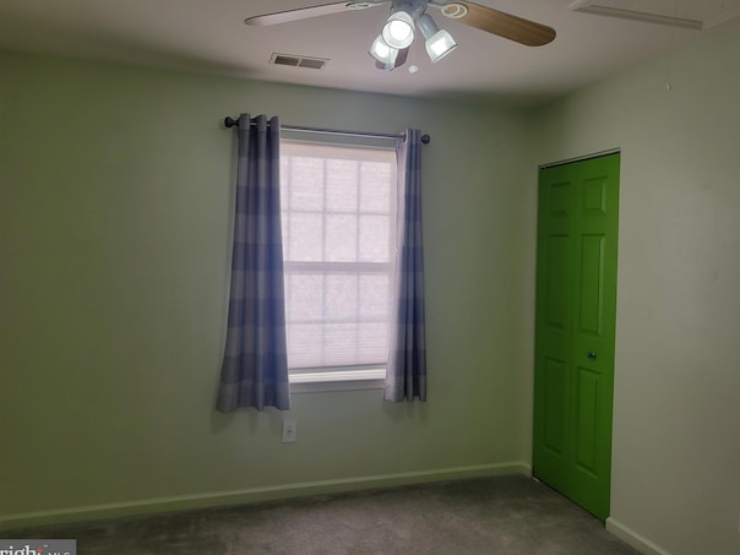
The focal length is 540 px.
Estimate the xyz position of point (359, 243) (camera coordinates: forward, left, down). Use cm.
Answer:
(327, 6, -21)

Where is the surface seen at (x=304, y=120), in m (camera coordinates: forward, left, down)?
(3.11, 0.37, -0.90)

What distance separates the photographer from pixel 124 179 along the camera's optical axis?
285cm

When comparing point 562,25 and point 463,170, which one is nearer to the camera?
point 562,25

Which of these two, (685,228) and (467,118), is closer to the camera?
(685,228)

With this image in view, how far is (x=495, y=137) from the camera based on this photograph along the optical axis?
11.5ft

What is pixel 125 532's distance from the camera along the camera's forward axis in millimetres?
2712

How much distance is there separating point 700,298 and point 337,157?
2.01 meters

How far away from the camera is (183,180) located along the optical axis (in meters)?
2.94

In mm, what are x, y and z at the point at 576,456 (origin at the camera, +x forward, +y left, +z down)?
(3127, -1188, 1029)

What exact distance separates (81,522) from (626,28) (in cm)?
346

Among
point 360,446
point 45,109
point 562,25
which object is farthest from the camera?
point 360,446

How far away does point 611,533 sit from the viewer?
2.78 metres

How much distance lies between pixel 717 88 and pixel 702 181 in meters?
0.39

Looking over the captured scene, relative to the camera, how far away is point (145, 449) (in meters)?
2.91

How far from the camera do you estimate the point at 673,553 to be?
2468mm

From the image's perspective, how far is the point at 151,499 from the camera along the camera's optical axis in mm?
2919

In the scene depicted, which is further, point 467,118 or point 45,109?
point 467,118

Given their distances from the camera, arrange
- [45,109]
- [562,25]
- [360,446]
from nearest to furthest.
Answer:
[562,25], [45,109], [360,446]

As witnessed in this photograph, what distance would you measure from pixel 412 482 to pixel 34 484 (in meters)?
2.05

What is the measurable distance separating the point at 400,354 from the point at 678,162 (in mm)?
1733

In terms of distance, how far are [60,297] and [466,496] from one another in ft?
8.15

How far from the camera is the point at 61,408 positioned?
2791mm
